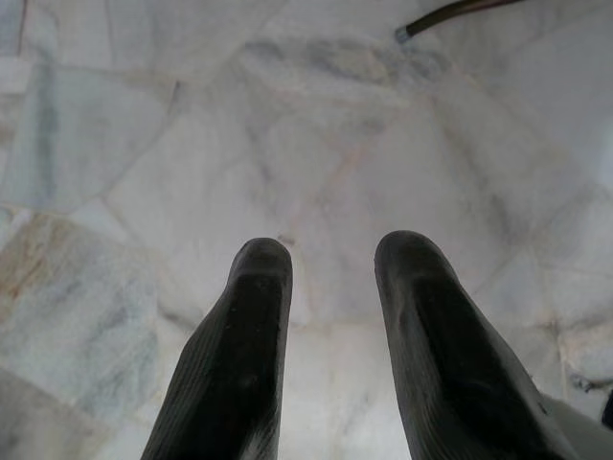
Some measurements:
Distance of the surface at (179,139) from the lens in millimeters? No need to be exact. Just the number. 789
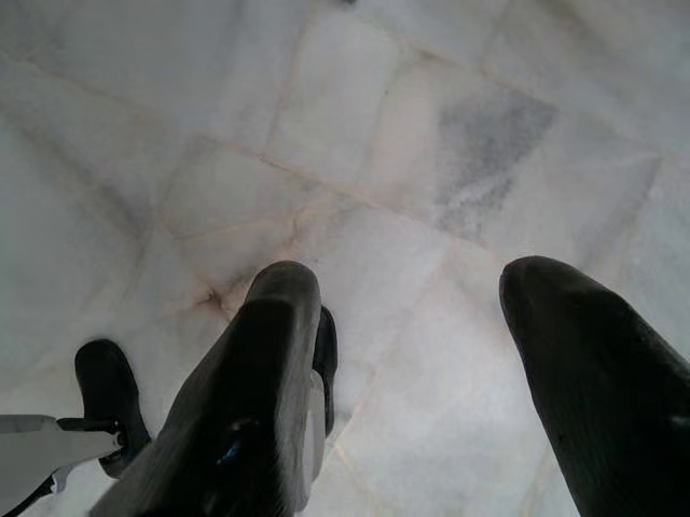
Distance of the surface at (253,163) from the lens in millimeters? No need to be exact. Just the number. 667
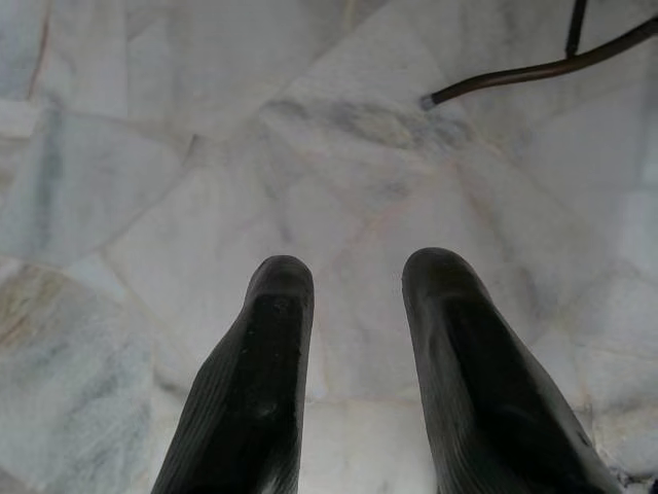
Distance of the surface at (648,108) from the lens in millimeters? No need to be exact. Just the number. 814
